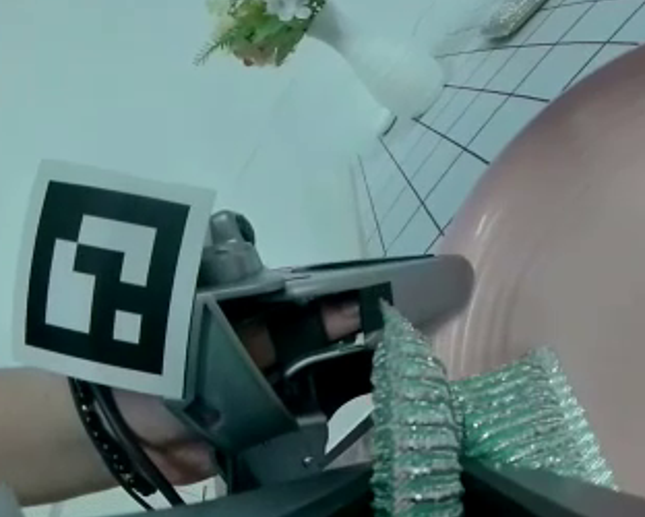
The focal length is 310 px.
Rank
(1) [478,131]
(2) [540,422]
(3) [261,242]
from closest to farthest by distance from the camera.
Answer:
(2) [540,422], (1) [478,131], (3) [261,242]

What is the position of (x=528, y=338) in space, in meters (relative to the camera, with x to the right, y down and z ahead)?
(0.090, 0.035, 0.115)

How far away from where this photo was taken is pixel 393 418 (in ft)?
0.254

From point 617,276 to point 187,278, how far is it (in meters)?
0.155

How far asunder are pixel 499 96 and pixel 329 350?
0.283 meters

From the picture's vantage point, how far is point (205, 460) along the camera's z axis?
12.0 cm

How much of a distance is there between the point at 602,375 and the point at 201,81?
86.7 centimetres

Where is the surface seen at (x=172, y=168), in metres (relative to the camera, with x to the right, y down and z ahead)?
(-0.387, -0.230, 0.821)

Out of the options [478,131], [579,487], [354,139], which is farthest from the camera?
[354,139]

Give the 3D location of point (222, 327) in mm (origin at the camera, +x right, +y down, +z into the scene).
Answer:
(-31, 20, 97)

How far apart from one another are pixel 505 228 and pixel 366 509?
0.150m

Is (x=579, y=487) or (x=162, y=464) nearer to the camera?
(x=579, y=487)

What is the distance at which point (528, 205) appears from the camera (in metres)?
0.144

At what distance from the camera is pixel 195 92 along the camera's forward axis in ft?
2.376

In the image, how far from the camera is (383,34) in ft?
1.288

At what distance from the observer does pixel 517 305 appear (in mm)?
129

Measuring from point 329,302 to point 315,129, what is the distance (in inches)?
27.89

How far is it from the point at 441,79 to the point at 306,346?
439 mm

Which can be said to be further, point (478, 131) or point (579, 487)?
point (478, 131)

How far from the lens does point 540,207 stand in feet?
0.454

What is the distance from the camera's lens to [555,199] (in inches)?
5.22

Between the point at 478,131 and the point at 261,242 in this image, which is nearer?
the point at 478,131

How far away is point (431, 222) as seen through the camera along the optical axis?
26.3 cm
